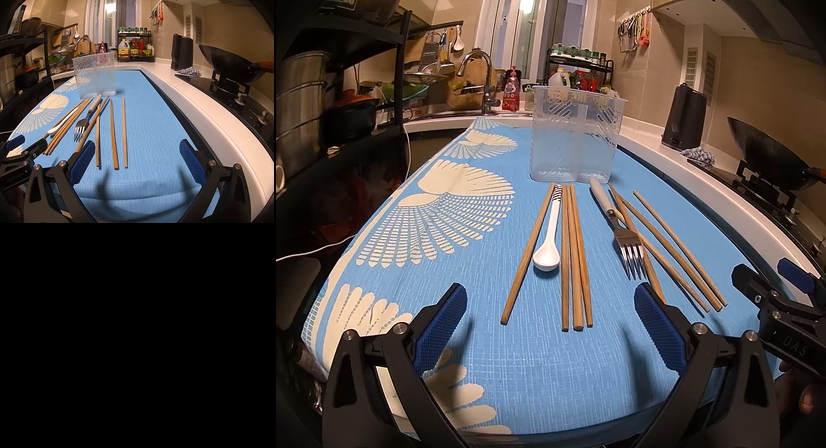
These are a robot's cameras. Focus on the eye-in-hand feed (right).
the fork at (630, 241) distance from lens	8in
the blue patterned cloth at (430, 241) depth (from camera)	7in
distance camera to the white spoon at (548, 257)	7in
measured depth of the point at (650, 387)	4in
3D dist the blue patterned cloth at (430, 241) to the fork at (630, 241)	8in
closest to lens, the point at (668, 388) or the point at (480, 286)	The point at (668, 388)
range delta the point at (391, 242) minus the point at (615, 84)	-34in
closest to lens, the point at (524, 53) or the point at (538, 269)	The point at (538, 269)
